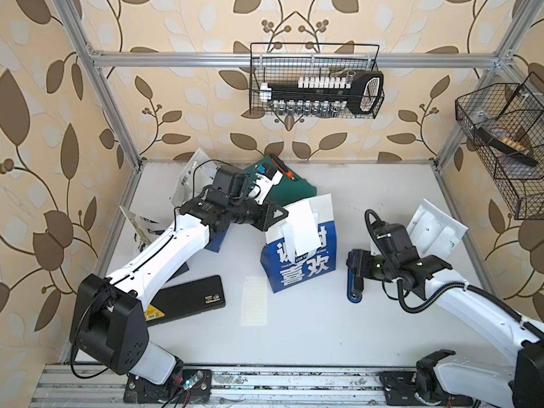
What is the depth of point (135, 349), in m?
0.458
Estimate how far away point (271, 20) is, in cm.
86.6
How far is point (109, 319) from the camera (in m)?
0.464
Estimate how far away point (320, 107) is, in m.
0.893
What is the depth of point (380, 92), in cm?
85.5
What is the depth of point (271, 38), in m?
0.900
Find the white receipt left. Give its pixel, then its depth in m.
(252, 309), 0.881 m
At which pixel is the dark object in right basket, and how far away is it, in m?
(496, 144), 0.759 m
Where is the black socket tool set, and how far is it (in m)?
(356, 93), 0.853 m
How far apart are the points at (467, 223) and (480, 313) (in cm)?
71.3
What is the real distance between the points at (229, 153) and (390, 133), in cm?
60.5
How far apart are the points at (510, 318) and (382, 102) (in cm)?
57.9
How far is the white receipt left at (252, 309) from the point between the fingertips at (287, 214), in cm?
29.7
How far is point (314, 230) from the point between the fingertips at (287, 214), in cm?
8.7
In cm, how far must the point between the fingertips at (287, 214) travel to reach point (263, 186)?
11.5
